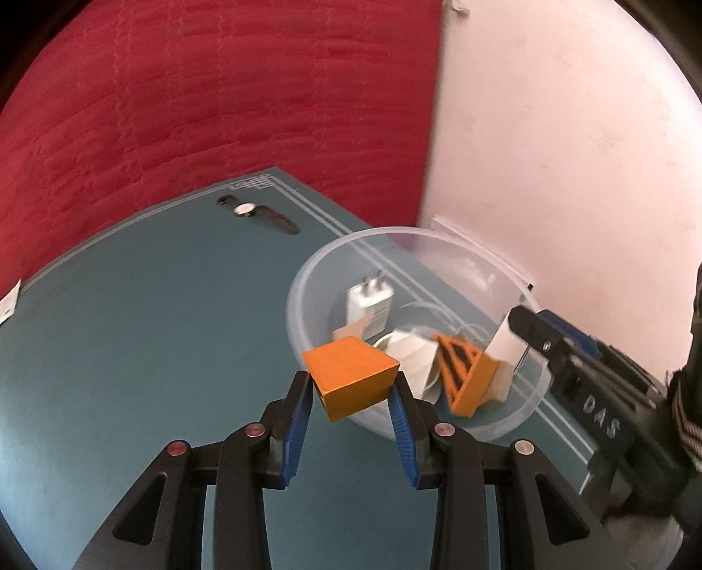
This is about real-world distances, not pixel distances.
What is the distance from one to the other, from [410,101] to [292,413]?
773 millimetres

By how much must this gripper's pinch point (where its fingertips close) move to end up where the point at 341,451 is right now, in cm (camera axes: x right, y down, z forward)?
(-0.7, 5.5, 2.4)

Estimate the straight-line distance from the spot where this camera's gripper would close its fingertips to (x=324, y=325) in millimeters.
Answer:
89

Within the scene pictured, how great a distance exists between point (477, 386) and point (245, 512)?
0.142m

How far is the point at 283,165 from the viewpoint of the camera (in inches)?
19.89

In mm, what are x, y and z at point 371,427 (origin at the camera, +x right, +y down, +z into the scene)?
(10, 63, 135)

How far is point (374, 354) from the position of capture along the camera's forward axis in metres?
0.113

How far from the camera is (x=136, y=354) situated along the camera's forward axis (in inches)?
7.19

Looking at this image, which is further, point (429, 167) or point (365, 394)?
point (429, 167)

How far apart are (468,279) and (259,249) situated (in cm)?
23.5

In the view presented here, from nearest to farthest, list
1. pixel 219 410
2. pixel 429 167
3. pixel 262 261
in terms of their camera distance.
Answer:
pixel 219 410 < pixel 262 261 < pixel 429 167

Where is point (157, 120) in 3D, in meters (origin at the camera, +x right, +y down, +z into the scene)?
(-0.344, -0.330, 0.292)

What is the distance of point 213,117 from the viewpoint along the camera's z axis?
35.8 centimetres

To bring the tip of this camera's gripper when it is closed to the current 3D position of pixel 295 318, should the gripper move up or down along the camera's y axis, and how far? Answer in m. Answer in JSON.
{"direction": "up", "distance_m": 0.028}

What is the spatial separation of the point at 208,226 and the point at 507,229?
2.352 ft

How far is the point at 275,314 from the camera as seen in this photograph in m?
0.229

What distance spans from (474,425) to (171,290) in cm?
30.4

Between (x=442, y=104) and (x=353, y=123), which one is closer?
(x=353, y=123)

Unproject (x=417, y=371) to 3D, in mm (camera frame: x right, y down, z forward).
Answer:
(37, 36, 150)

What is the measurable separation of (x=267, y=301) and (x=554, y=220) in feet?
2.235

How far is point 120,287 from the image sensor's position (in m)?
0.237

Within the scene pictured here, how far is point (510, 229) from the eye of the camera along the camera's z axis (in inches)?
25.27

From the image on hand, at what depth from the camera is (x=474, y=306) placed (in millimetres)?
252

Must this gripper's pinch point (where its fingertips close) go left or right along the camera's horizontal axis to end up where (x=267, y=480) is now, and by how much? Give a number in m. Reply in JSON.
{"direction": "left", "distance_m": 0.023}

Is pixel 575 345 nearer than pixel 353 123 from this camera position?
Yes

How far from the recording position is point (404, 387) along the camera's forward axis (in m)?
0.101

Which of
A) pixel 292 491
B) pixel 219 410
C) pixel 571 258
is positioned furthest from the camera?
pixel 571 258
